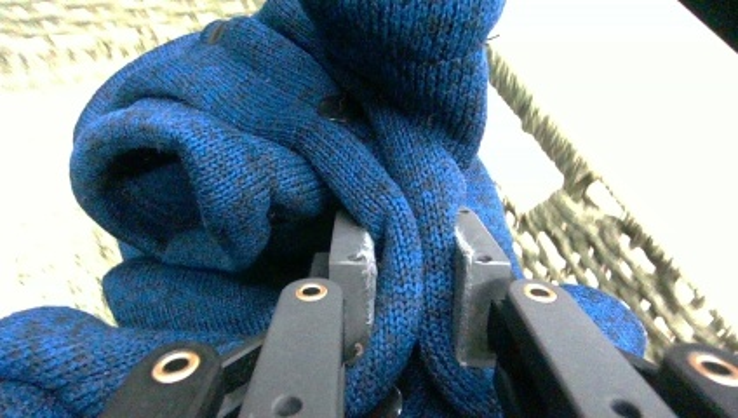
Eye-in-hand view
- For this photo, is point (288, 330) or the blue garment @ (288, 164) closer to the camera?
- Point (288, 330) is in front.
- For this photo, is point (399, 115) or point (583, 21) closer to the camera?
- Point (399, 115) is in front.
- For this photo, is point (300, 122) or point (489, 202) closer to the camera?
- Point (300, 122) is in front.
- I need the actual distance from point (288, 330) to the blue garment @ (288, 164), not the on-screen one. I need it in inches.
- I get 1.6 in.
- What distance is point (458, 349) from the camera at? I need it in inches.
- 3.2 in or so.
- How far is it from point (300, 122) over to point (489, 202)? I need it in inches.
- Around 2.3 in.
